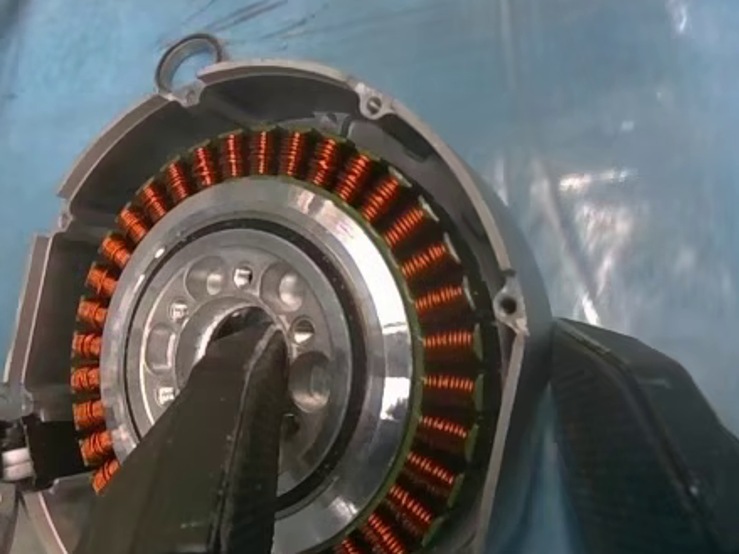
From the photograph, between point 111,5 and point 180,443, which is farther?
point 111,5

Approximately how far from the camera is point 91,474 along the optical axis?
0.392ft

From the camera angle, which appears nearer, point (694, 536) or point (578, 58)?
point (694, 536)

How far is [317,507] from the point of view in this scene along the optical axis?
0.327 feet

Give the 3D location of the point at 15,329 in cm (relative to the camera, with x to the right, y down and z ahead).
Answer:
(-6.6, 1.0, 12.1)

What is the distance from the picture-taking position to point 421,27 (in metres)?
0.140

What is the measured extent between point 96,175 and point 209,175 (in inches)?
1.07

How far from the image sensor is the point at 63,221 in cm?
12.7

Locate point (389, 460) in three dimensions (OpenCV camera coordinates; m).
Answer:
(0.003, 0.027, 0.097)

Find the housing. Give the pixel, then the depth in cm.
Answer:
[462, 213], 10.5 cm

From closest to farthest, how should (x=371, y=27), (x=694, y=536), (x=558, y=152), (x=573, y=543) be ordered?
(x=694, y=536)
(x=573, y=543)
(x=558, y=152)
(x=371, y=27)

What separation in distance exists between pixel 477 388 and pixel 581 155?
0.052 meters

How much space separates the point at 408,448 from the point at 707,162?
71 mm

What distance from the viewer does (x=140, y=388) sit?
0.111 meters

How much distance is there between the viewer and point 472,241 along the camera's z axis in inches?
4.06

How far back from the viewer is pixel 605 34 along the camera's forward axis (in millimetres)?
127

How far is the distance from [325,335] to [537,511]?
44 millimetres

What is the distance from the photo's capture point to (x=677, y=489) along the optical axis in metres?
0.065
